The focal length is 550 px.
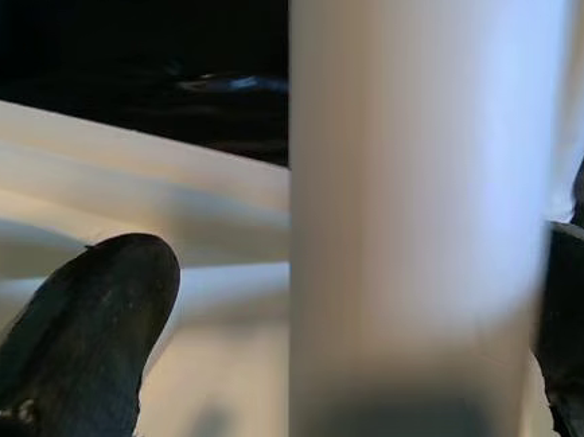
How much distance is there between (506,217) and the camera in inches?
2.92

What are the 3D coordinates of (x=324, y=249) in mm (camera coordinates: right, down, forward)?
(4, 4, 74)

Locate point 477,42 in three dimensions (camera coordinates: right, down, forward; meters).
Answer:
(0.023, -0.022, 0.068)

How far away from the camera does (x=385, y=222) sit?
7.1cm

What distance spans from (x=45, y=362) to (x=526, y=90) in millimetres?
70

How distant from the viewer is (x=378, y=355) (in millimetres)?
72

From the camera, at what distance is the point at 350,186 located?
7.3cm

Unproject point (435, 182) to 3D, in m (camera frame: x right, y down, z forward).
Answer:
(0.019, -0.005, 0.071)

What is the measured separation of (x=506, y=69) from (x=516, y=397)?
47mm

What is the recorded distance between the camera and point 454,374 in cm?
7.4

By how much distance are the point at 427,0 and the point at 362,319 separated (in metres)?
0.041

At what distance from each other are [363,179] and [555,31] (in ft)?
0.109

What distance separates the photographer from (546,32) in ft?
0.233

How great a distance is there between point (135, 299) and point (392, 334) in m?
0.038

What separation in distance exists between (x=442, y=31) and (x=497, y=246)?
0.029 metres

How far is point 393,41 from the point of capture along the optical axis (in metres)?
0.067

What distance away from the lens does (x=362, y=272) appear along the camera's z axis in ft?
0.235

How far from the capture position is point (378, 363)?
7.3 centimetres
